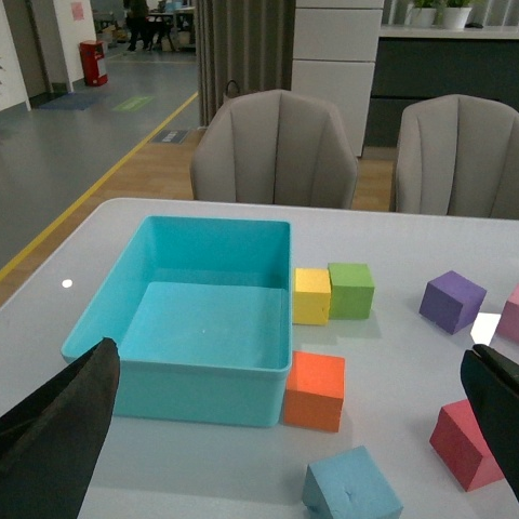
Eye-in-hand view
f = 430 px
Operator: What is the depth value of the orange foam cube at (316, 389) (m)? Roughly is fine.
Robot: The depth is 0.45 metres.
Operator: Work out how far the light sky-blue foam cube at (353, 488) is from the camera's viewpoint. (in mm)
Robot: I'd say 362 millimetres.
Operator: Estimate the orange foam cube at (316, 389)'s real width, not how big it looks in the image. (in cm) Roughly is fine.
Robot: Looks like 6 centimetres.
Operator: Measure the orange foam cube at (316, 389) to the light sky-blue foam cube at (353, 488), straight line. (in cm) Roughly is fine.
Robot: It's about 11 centimetres.
